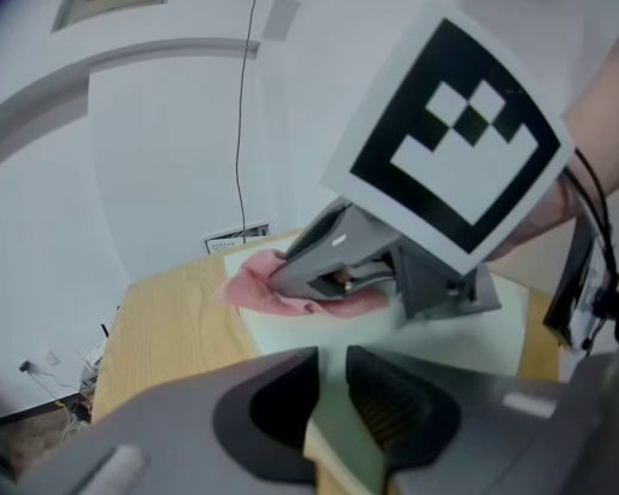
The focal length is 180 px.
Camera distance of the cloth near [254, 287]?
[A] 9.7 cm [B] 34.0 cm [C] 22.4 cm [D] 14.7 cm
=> [D]
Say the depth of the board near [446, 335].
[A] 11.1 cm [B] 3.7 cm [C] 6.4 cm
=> [A]
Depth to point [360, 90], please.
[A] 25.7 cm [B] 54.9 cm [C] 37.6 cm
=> [C]
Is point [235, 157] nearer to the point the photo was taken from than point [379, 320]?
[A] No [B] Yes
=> [A]
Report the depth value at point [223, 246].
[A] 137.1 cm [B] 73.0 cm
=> [B]
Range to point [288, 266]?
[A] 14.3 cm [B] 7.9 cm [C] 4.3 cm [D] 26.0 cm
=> [A]
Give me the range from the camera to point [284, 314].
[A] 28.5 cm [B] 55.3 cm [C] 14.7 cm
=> [C]
